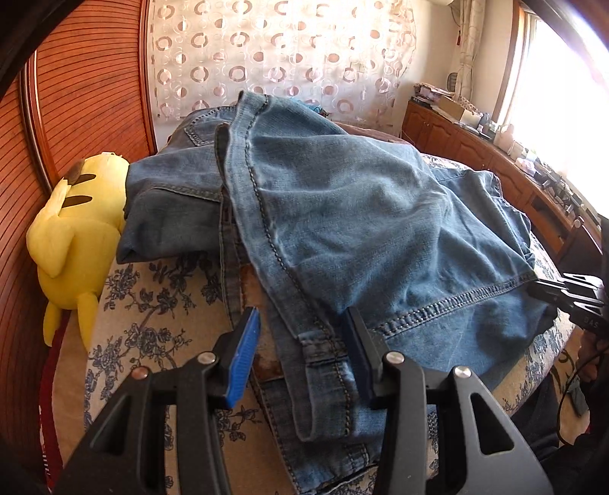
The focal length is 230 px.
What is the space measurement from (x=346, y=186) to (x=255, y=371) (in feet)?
0.414

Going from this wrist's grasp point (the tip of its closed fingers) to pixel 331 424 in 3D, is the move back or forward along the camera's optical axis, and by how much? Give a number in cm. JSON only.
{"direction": "back", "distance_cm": 4.5}

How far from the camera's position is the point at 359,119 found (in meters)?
1.882

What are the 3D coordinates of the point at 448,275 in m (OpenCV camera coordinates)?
(0.109, 0.016, 0.152)

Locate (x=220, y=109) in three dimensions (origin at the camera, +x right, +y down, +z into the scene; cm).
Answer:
(-12.2, -21.5, 28.7)

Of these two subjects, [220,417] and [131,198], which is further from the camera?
[131,198]

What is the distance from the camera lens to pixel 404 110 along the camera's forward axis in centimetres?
184.4

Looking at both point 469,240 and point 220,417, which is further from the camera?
point 469,240

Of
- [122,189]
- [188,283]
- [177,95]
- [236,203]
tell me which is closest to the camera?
[236,203]

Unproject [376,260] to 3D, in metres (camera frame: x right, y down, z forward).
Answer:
(0.040, 0.004, 0.124)

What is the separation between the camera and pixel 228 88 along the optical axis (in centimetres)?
151.9

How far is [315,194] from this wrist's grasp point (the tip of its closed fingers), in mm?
71

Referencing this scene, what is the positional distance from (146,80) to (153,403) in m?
1.297

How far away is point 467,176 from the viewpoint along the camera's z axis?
35.9 cm

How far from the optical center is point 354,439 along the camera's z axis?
0.273 ft

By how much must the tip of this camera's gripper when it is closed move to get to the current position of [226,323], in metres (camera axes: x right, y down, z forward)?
(-0.053, 0.014, 0.023)

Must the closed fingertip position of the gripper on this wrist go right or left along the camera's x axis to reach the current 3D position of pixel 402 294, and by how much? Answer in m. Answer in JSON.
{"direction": "right", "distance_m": 0.058}

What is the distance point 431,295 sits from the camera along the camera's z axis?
135mm

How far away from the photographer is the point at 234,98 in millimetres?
1596

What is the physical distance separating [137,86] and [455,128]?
6.745 feet

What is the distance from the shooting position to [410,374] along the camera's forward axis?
2.55 inches

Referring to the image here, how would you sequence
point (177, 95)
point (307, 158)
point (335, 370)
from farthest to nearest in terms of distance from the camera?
point (177, 95), point (307, 158), point (335, 370)

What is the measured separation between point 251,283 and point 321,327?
0.049 meters

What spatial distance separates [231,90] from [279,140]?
197.2cm

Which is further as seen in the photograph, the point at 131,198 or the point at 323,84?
the point at 323,84

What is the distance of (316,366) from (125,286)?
0.171 meters

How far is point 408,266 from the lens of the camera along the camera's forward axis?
127 millimetres
